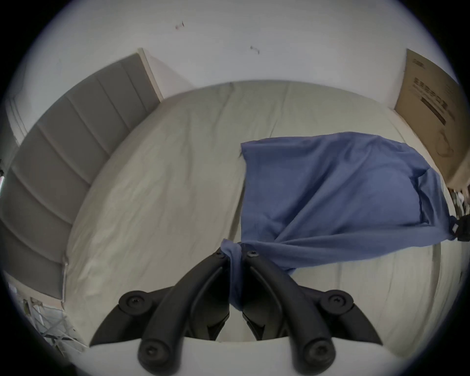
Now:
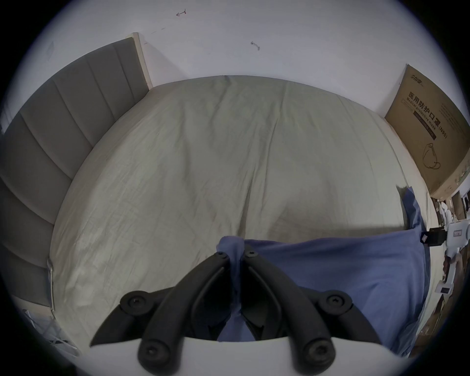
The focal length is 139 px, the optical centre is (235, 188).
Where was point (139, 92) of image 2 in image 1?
[150, 104]
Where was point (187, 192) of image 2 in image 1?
[188, 190]
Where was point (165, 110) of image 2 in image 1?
[173, 119]
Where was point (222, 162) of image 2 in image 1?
[222, 162]
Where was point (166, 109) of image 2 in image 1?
[174, 118]
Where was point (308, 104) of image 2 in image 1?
[310, 101]
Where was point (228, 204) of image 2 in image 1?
[225, 200]
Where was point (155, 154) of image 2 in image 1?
[163, 159]
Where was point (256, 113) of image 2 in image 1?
[257, 114]
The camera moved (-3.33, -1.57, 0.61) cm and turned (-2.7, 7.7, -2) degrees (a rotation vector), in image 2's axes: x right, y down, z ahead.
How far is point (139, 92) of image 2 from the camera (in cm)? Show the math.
Match in image 1: (150, 104)
Lens distortion: too large to triangulate
Depth ≈ 47.7 cm
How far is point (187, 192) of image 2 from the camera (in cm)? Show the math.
Match in image 1: (188, 190)
Lens distortion: small
Without the rotation = (188, 190) rotated by (2.7, -7.7, 2) degrees = (166, 181)
Parallax in x = 166 − 187 = -21 px
Pixels from centre = 166 − 235 = -69 px
Depth = (focal length × move right − pixels from centre × move ahead) ÷ parallax = (139 × (-3.33) − (-69) × 0.61) ÷ (-21) = (-462.87 − (-42.09)) ÷ (-21) = -420.78 ÷ (-21) = 20.0 cm
